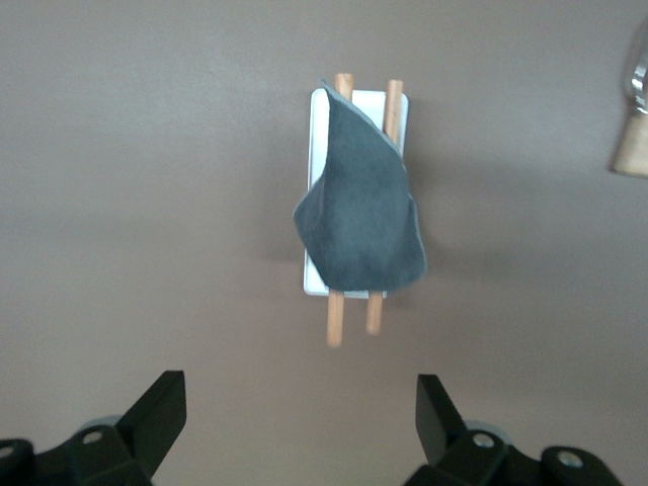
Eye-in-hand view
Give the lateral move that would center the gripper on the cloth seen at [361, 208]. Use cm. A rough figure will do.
Right 4 cm

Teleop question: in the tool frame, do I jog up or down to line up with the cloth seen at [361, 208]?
Up

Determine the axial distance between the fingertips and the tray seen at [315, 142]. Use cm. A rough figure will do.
About 30 cm

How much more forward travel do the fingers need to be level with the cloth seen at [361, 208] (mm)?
About 186 mm

